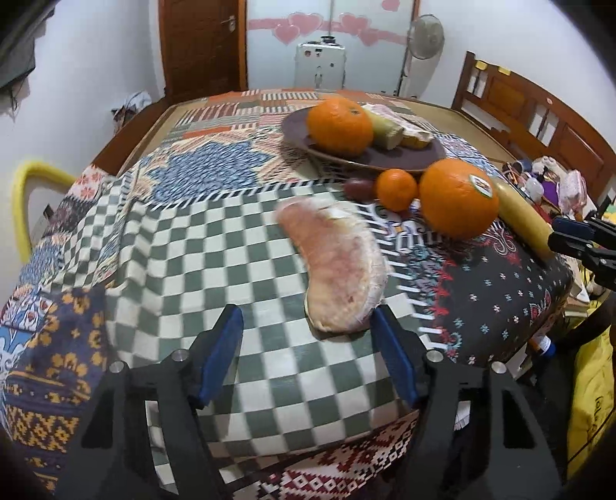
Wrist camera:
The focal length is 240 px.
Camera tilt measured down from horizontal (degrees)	50
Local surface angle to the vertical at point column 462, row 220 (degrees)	4
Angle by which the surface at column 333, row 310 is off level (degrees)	29
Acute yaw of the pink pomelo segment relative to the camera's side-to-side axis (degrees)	73
